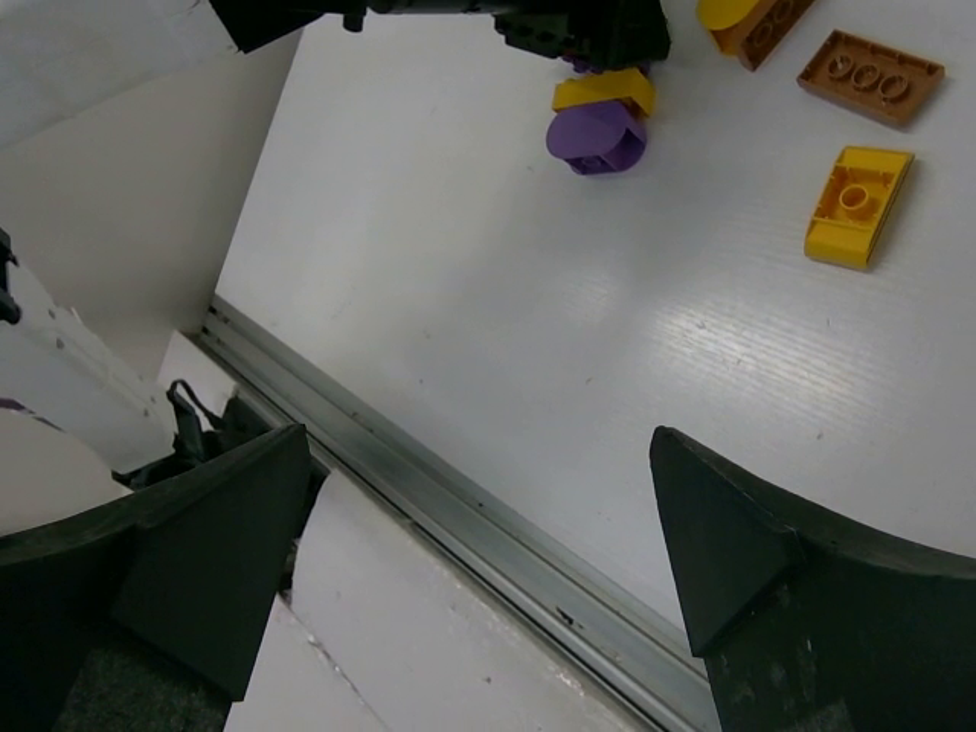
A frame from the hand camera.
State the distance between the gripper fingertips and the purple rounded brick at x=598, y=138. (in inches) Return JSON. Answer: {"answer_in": 12.0}
